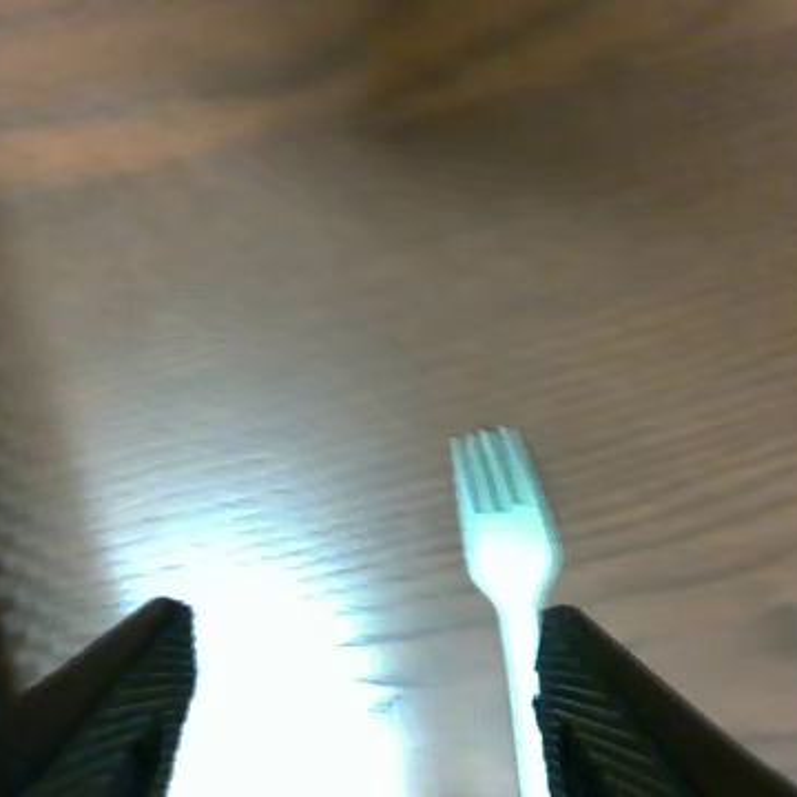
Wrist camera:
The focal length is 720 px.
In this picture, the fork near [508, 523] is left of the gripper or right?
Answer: right
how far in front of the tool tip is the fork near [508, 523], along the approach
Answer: 121 millimetres
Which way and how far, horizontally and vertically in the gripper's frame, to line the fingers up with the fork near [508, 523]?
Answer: 46 millimetres to the right, 62 millimetres down
